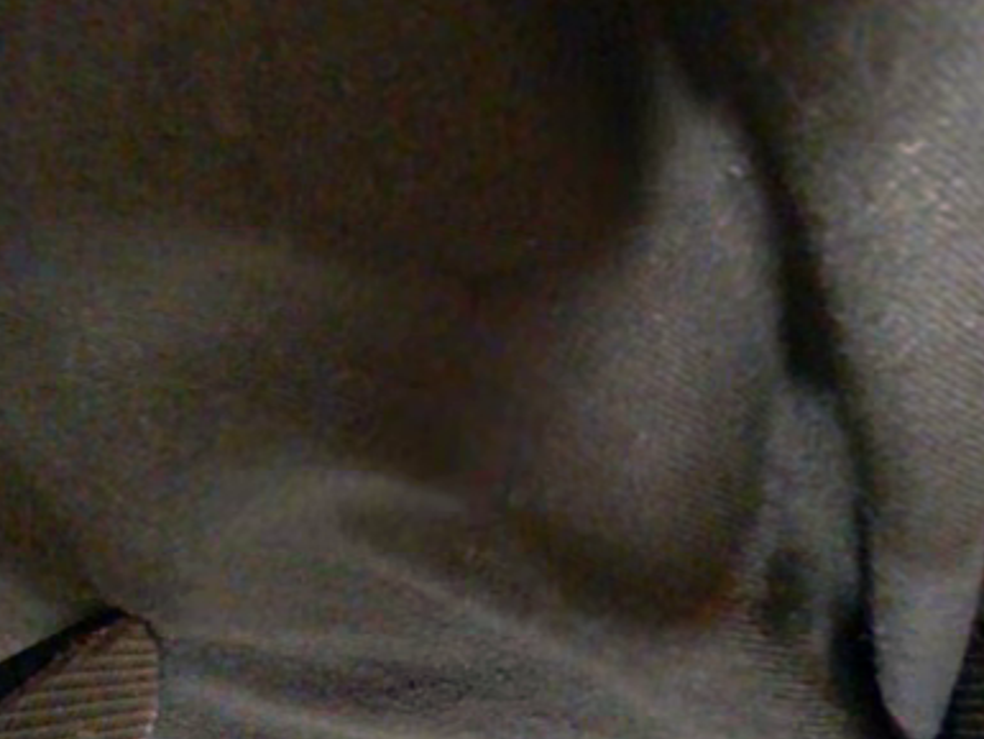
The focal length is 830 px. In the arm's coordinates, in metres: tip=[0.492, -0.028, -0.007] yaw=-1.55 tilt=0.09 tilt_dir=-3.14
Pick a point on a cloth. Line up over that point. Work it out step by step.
Cloth: pixel (527, 303)
Spot straight below the gripper: (542, 653)
Gap right in the image ≈ -0.002 m
Gap up in the image ≈ 0.042 m
Image right, in the arm's axes = (cos(yaw), sin(yaw)) = (cos(-1.55), sin(-1.55)) = (0.021, -1.000)
Image up, in the arm's axes = (-sin(yaw), cos(yaw)) = (1.000, 0.021)
Move = gap right × image right + gap up × image up = -0.002 × (0.021, -1.000) + 0.042 × (1.000, 0.021) = (0.042, 0.003) m
Target = tip + move = (0.492, -0.028) + (0.042, 0.003) = (0.534, -0.025) m
Length of the move = √(0.042² + 0.003²) = 0.042 m
Lined up before moving (within 0.02 m)? 0.042 ≥ 0.02, so no
